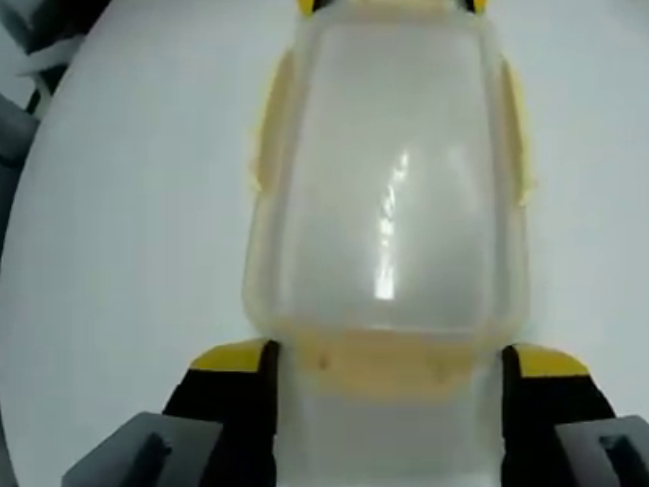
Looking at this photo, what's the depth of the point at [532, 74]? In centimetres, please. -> 14.1 centimetres.
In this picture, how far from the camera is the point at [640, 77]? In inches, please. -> 5.1 inches.
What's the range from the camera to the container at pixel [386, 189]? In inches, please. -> 5.5 inches.
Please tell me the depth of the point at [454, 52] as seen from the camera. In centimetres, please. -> 15.1 centimetres.
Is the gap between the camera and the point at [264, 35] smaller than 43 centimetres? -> Yes.
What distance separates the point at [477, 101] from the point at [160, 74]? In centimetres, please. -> 18.7 centimetres.
